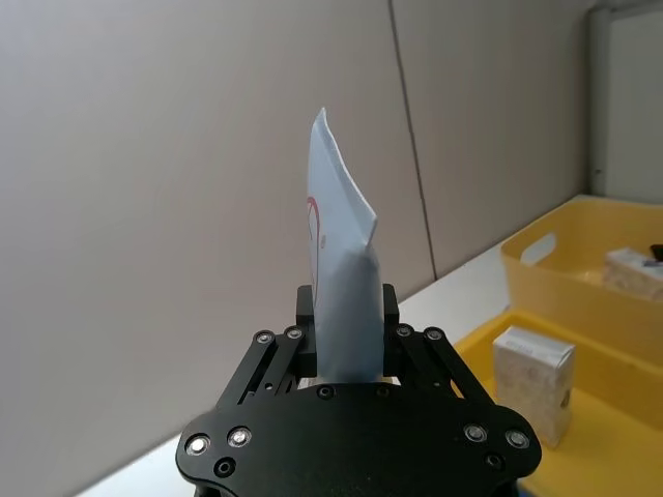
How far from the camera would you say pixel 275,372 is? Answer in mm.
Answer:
137 mm
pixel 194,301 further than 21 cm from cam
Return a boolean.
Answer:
true
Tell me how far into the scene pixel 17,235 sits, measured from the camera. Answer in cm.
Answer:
37.0 cm
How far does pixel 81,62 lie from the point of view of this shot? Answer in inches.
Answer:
14.6 in
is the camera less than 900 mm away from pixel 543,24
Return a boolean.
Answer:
true
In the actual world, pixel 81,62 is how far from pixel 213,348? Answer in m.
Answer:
0.335 m
